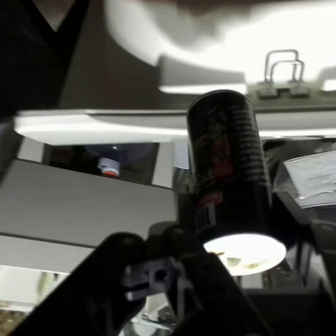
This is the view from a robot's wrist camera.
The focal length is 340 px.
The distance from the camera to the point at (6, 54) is 53.5 centimeters.
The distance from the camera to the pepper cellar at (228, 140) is 17.3 centimeters.
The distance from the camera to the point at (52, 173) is 106.7 centimeters.
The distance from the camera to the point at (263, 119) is 31.6 centimeters.
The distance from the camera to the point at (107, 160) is 115.9 centimeters.
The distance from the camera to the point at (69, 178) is 107.8 centimeters.
